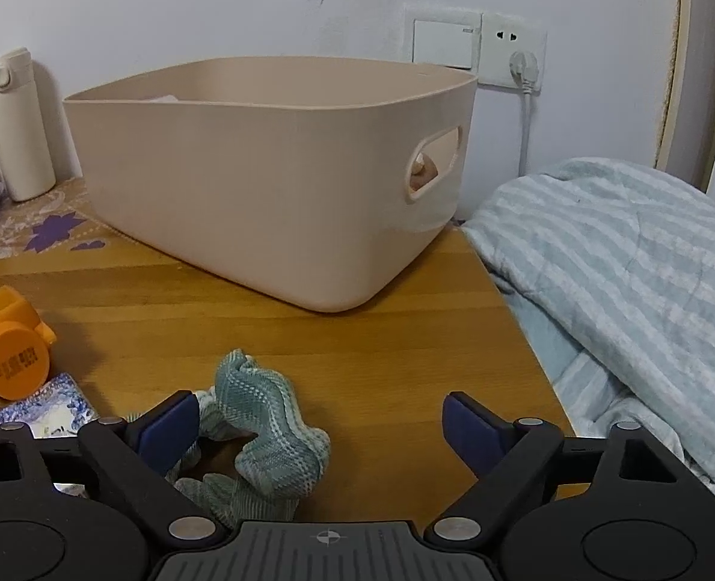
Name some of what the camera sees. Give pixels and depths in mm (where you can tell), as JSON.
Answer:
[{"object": "striped blanket", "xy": [655, 305], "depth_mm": 256}, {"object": "wall socket", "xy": [510, 47], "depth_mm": 442}, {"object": "teal scrunchie", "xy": [264, 427]}, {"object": "orange bottle", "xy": [2, 346], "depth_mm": 156}, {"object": "beige plastic container", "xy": [269, 185], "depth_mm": 204}]

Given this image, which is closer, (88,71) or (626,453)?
(626,453)

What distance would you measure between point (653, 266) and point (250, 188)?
0.274 metres

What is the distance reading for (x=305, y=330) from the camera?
24.4 centimetres

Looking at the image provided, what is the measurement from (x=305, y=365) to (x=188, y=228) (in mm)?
113

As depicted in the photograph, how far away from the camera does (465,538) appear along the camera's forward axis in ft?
0.186

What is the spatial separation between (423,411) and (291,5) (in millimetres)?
419

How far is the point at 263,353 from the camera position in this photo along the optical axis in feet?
0.748

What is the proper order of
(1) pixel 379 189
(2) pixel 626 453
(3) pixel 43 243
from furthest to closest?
(3) pixel 43 243 > (1) pixel 379 189 > (2) pixel 626 453

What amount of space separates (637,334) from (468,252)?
13.4 cm

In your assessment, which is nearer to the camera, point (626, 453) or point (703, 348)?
point (626, 453)

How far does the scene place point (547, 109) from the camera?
0.493 m

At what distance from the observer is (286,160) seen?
0.191 m

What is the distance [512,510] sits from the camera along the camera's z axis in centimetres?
6.4

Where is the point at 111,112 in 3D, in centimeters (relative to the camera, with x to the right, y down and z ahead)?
(-14.9, -11.0, 23.1)

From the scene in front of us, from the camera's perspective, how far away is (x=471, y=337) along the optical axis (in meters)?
0.243

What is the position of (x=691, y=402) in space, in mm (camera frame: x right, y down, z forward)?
(200, 65, 207)

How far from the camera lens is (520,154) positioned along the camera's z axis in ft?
1.716
